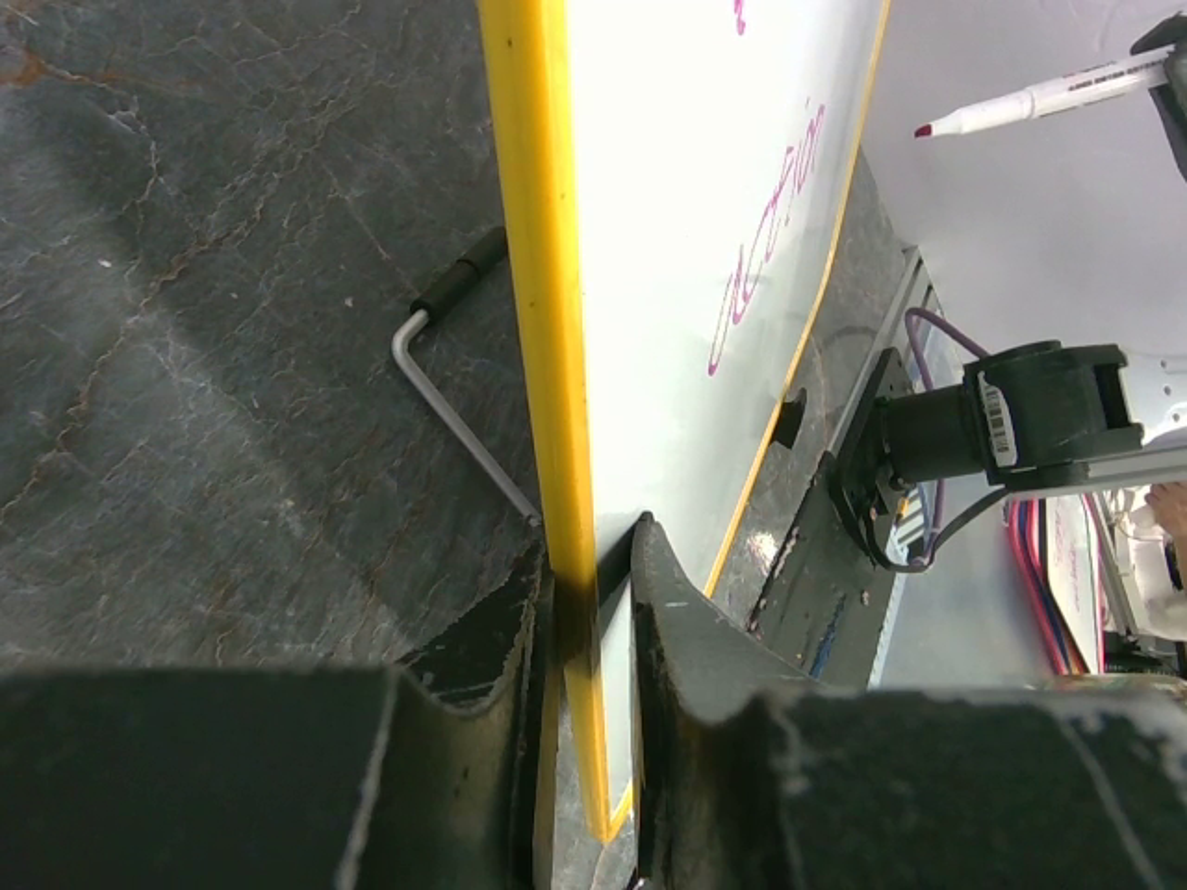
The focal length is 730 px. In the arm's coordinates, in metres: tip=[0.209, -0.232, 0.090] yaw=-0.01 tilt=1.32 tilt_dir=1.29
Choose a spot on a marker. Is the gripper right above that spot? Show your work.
Marker: pixel (1139, 73)
Going straight down, the gripper lands at: (375, 585)
Gap right in the image: about 0.126 m
Gap up in the image: about 0.145 m
Image right, in the arm's axes = (cos(yaw), sin(yaw)) = (cos(-0.01), sin(-0.01)) = (1.000, -0.010)
Image up, in the arm's axes = (-sin(yaw), cos(yaw)) = (0.010, 1.000)
Move = gap right * image right + gap up * image up = 0.126 * (1.000, -0.010) + 0.145 * (0.010, 1.000) = (0.127, 0.144) m
Goal = tip + move = (0.209, -0.232) + (0.127, 0.144) = (0.336, -0.088) m
Length of the move = sqrt(0.127^2 + 0.144^2) = 0.192 m
Lined up (within 0.02 m)? 0.192 >= 0.02, so no
